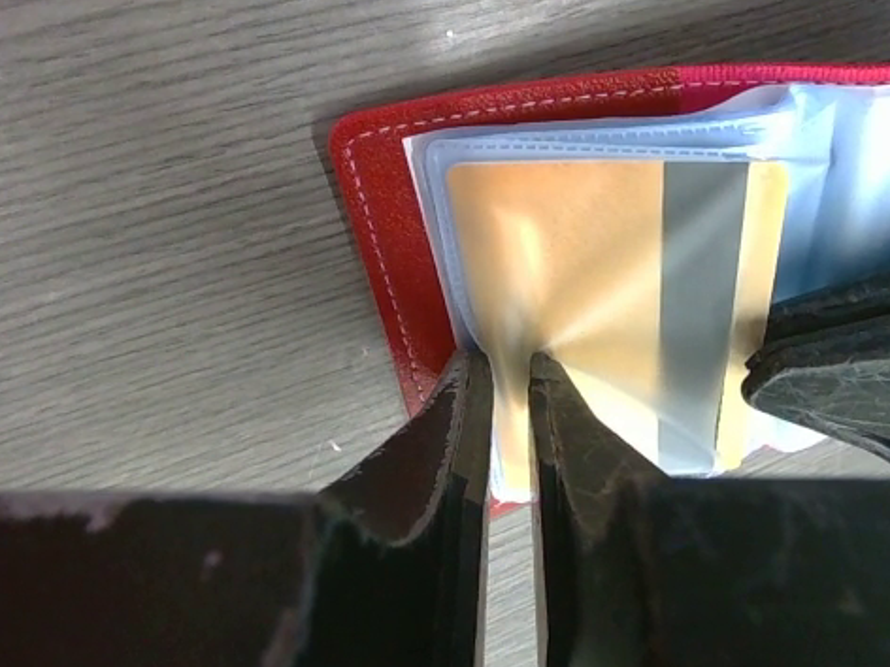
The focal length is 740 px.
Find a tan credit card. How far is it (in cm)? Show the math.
Position in the image: (630, 268)
Edge pixels: (476, 334), (771, 289)
Size in pixels = √((771 − 476)² + (334 − 289)²) = 298 px
Actual size ≈ 5.9 cm
Depth = focal length × actual size / size in pixels = 740 × 5.9 / 298 = 14.7 cm
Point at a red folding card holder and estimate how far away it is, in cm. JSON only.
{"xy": [366, 140], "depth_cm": 12.3}
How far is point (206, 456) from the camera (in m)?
0.141
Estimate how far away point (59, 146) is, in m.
0.107
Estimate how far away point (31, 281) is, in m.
0.114
